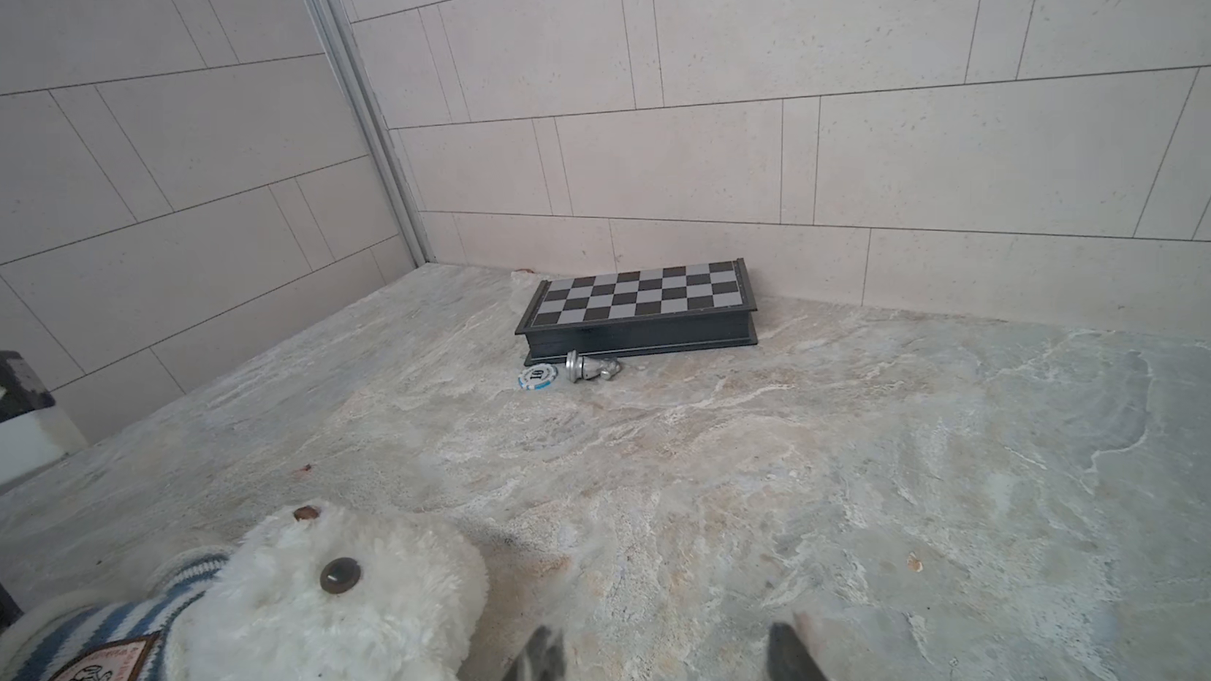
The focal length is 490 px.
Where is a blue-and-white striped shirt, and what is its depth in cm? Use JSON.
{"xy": [91, 665], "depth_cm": 21.0}
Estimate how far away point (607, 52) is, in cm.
56.5
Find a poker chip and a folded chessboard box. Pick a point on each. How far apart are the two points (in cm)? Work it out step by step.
Poker chip: at (537, 376), depth ~ 50.9 cm
Folded chessboard box: at (636, 314), depth ~ 51.2 cm
Gap in the image plane ~ 11.8 cm
Depth gap = 51.2 - 50.9 = 0.3 cm
Total distance = sqrt(gap in the image plane**2 + depth gap**2) = sqrt(11.8**2 + 0.3**2) = 11.8 cm
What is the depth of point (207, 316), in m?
0.654
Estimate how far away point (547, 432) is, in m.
0.439
